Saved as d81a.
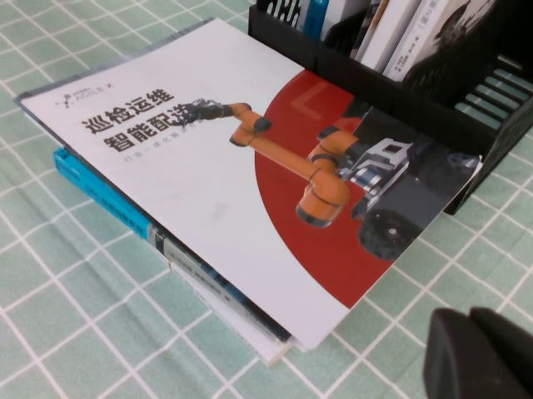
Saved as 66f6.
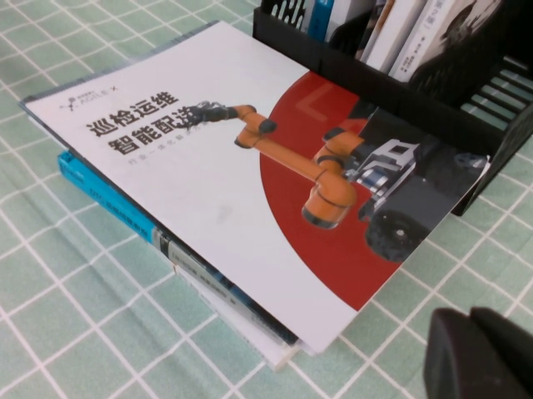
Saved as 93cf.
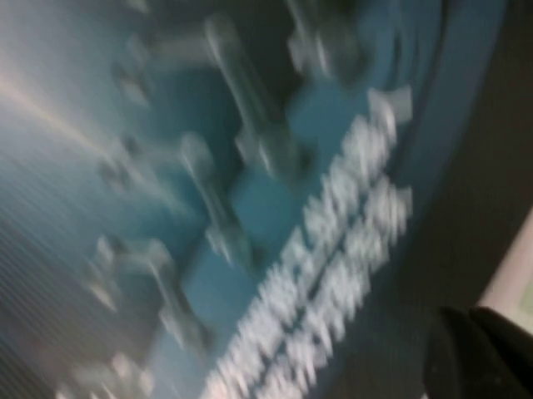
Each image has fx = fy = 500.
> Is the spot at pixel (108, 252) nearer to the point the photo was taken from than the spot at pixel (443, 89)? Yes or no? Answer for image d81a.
yes
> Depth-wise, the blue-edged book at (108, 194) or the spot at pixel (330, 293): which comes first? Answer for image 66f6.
the spot at pixel (330, 293)
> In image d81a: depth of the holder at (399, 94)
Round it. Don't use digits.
forty-one centimetres
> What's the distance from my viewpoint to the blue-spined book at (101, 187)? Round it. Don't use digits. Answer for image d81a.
thirty-eight centimetres
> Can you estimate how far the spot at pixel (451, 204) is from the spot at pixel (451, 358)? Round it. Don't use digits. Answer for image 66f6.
twenty-nine centimetres
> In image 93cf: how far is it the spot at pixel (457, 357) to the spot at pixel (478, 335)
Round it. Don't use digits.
one centimetre
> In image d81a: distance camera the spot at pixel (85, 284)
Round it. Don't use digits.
thirty-seven centimetres
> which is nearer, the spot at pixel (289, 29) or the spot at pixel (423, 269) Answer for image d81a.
the spot at pixel (423, 269)
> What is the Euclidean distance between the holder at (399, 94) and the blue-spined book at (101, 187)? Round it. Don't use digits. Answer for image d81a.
twenty-five centimetres
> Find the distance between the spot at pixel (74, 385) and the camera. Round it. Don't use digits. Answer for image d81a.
thirty-two centimetres
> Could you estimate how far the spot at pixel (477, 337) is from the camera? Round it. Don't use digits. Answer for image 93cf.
ten centimetres
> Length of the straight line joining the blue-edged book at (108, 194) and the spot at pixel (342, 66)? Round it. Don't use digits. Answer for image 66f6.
twenty-three centimetres
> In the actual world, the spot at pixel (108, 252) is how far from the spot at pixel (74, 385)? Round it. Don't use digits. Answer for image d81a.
ten centimetres
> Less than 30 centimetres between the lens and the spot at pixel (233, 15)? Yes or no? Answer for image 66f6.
no
